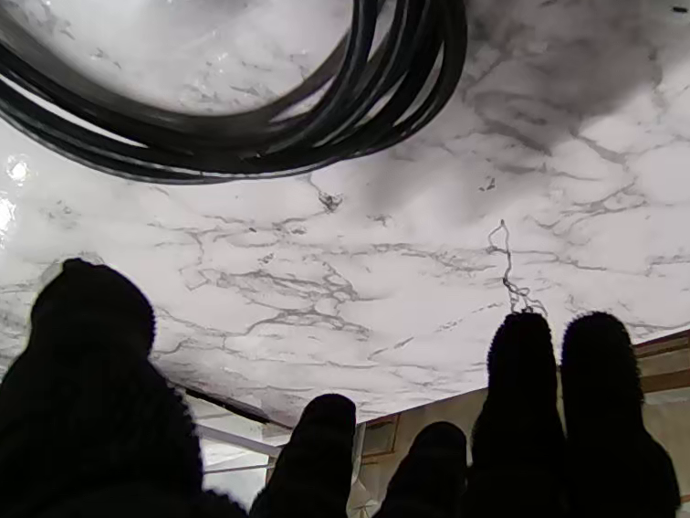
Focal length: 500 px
### For this image, determine the depth of pixel <187, 228>. (in inches) Number only.
9

### Which of pixel <21, 72> or pixel <287, 227> is the shorter distance from the camera?
pixel <21, 72>

### Pixel <642, 204> and pixel <423, 385>: which one is nearer to the camera?
pixel <642, 204>

### Work out how far pixel <381, 237> is from the camera's viewpoint. (in inches) Number only.
9

### Are the camera and pixel <398, 308> separated by more than 6 inches? (Y/N)
Y

### What's the 3D distance pixel <423, 385> to pixel <381, 237>, in inches? Number only.
10

